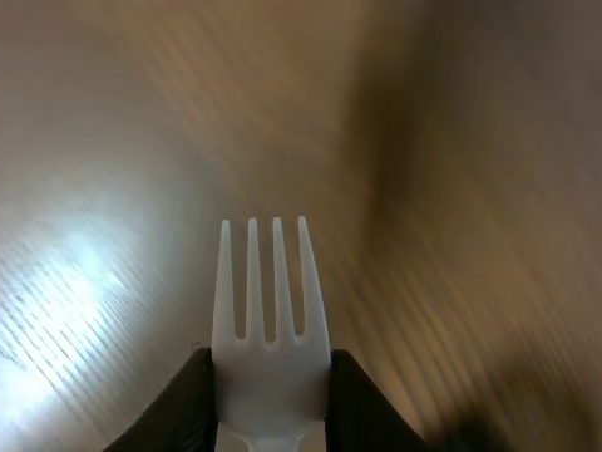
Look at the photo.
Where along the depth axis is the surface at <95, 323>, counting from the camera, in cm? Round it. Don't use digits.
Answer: twenty-six centimetres
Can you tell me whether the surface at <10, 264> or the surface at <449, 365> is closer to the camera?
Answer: the surface at <10, 264>
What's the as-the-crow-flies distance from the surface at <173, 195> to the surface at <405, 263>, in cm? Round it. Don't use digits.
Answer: seventeen centimetres
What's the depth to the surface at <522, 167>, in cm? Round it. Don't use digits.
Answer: thirty centimetres
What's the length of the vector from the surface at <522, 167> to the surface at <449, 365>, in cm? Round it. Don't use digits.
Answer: fifteen centimetres
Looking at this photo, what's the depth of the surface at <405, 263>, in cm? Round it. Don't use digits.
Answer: thirty centimetres
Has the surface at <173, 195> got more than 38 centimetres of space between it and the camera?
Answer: no
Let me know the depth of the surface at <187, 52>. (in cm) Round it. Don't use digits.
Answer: twenty-four centimetres
